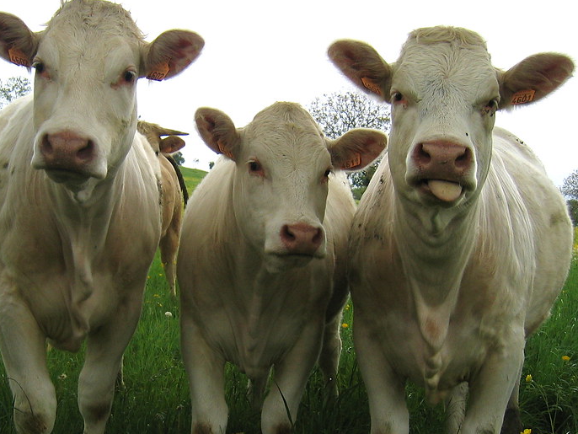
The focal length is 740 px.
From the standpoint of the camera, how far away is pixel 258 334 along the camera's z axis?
4.04 m

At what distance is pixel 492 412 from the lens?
363cm

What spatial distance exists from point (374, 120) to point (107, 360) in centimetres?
2598

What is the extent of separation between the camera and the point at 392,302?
12.2ft

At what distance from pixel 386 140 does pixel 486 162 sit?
87 cm

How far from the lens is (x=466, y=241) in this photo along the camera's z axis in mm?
3509

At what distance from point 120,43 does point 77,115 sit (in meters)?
0.55

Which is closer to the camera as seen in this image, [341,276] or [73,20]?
[73,20]

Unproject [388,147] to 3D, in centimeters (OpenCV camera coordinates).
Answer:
(47, -33, 357)

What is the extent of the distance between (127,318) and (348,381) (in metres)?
2.00

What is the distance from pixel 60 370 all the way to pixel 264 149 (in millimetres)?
2503

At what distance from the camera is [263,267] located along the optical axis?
394 cm

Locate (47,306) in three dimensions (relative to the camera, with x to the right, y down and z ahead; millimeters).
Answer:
(-1238, 457, 3705)

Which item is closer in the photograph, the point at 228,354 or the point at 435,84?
the point at 435,84

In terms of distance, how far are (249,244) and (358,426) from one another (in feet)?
4.20

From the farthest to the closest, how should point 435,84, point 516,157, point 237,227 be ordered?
point 516,157, point 237,227, point 435,84

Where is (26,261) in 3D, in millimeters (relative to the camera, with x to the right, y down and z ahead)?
(-1336, 226, 3680)

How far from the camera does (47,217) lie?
3.68m

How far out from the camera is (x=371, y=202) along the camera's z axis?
13.9 feet

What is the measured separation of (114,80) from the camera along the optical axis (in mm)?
3355

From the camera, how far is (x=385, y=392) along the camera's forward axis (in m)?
3.77

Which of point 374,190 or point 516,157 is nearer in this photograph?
point 374,190

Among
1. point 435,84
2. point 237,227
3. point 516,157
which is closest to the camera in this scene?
point 435,84
